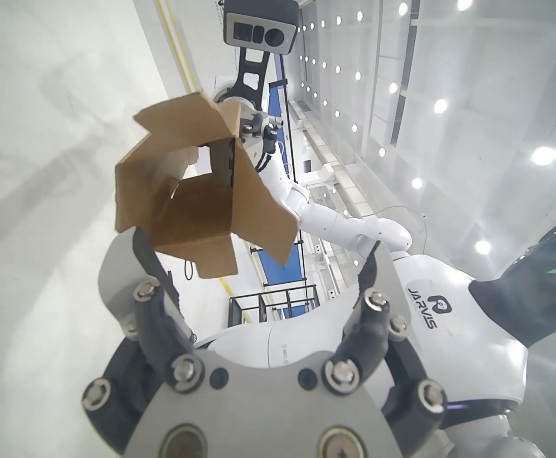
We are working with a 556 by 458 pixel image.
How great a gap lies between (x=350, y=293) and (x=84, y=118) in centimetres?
54.8

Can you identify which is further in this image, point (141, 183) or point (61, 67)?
point (61, 67)

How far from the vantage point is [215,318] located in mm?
2198

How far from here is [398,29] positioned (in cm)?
353.1

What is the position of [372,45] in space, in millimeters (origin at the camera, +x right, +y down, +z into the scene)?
(2308, -4030, 4179)

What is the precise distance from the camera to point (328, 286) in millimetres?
5359

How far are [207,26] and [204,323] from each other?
3086mm

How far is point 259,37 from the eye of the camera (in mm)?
180

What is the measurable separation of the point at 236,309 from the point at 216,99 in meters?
2.77

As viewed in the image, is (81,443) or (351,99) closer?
(81,443)

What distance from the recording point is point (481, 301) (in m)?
0.32

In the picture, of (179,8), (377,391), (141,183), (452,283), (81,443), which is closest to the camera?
(141,183)

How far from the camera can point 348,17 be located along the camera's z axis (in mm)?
4465

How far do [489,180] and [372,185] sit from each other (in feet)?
7.83

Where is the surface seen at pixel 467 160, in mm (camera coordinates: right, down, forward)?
(3340, -1201, 3225)

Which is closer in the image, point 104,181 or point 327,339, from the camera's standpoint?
point 104,181

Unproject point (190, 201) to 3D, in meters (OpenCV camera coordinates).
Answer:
(-0.077, -0.032, 0.214)

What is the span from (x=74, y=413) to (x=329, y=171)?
661.0 centimetres

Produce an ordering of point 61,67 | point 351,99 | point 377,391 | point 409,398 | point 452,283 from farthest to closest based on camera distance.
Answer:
point 351,99 > point 452,283 > point 377,391 > point 61,67 > point 409,398

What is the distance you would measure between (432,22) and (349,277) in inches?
208.50

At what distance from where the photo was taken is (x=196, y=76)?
2.44m

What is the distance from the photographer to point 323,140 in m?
6.60

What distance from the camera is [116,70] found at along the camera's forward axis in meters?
0.33
